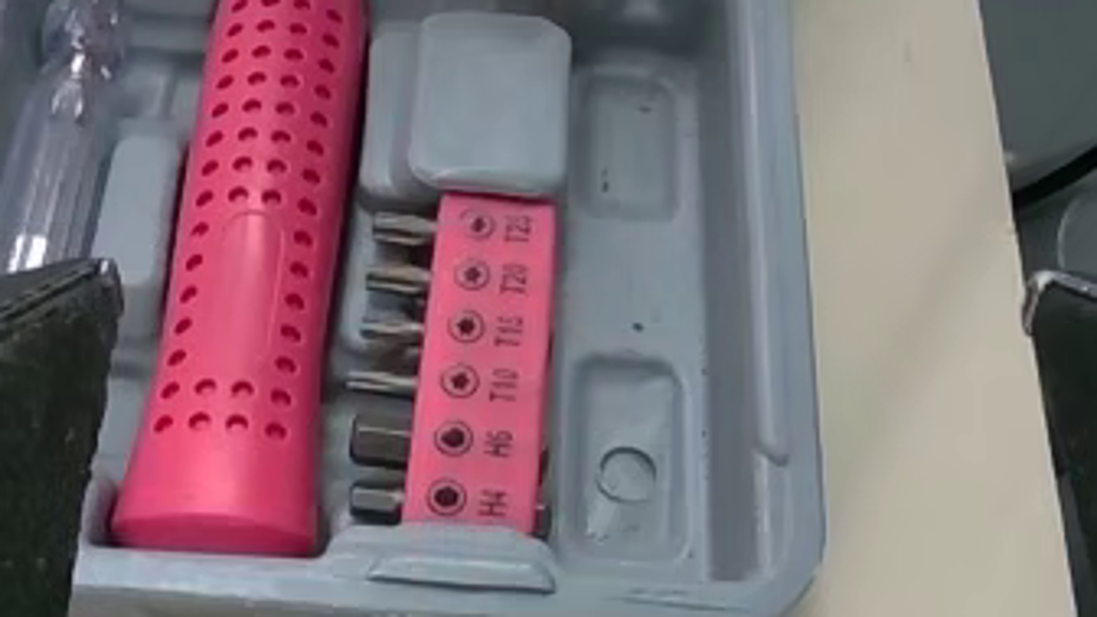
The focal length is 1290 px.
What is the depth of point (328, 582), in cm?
14.6
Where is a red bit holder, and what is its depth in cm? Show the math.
Location: (475, 458)
Edge pixels: (424, 355), (547, 370)
Apparent span = √((547 − 424)² + (370 − 355)²) = 124 px
Physical span ≈ 1.6 cm
Depth = focal length × physical span ÷ apparent span = 1290 × 1.6 ÷ 124 = 16.6 cm
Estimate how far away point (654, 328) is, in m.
0.18
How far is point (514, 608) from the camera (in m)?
0.15
